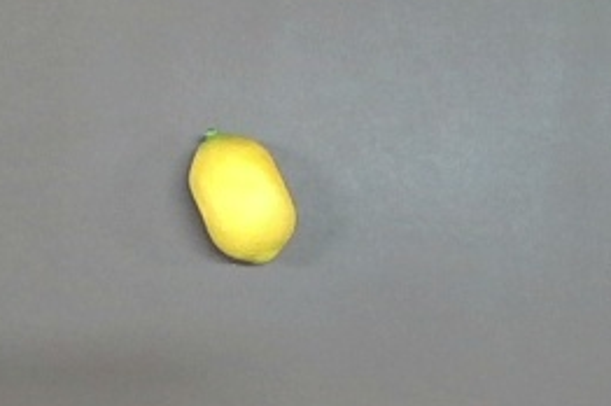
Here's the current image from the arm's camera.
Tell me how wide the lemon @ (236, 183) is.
5.7 cm
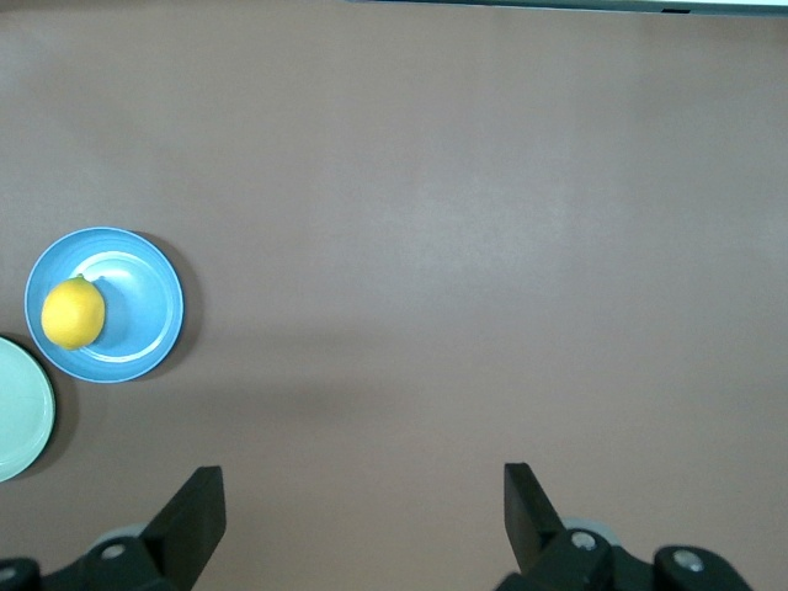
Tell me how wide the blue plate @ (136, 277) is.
20.1 cm
